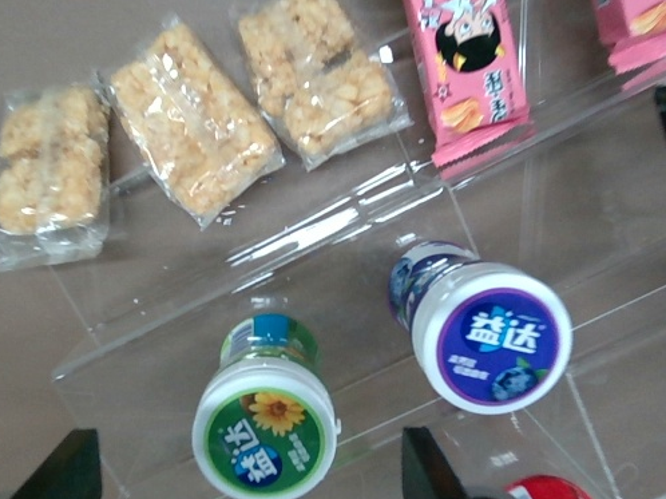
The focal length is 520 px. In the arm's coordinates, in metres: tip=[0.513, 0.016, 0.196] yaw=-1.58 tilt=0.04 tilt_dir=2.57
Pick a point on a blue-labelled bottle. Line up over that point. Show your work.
Blue-labelled bottle: pixel (494, 340)
Going straight down, the gripper lands at: (263, 388)
Error right in the image ≈ 0.083 m
Error up in the image ≈ 0.017 m
Image right, in the arm's axes = (cos(yaw), sin(yaw)) = (cos(-1.58), sin(-1.58)) = (-0.009, -1.000)
Image up, in the arm's axes = (-sin(yaw), cos(yaw)) = (1.000, -0.009)
Move = error right × image right + error up × image up = 0.083 × (-0.009, -1.000) + 0.017 × (1.000, -0.009) = (0.016, -0.083) m
Target = tip + move = (0.513, 0.016) + (0.016, -0.083) = (0.529, -0.067) m
Distance to move = √(0.016² + (-0.083)²) = 0.085 m
Lined up already (within 0.02 m)? 0.085 ≥ 0.02, so no
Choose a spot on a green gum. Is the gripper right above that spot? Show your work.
Green gum: pixel (265, 426)
Going straight down, the gripper lands at: (263, 388)
Error right in the image ≈ 0.000 m
Error up in the image ≈ -0.015 m
Image right, in the arm's axes = (cos(yaw), sin(yaw)) = (cos(-1.58), sin(-1.58)) = (-0.009, -1.000)
Image up, in the arm's axes = (-sin(yaw), cos(yaw)) = (1.000, -0.009)
Move = error right × image right + error up × image up = 0.000 × (-0.009, -1.000) + (-0.015) × (1.000, -0.009) = (-0.015, 0.000) m
Target = tip + move = (0.513, 0.016) + (-0.015, 0.000) = (0.498, 0.016) m
Distance to move = √((-0.015)² + 0.000²) = 0.015 m
Lined up (within 0.02 m)? 0.015 < 0.02, so yes
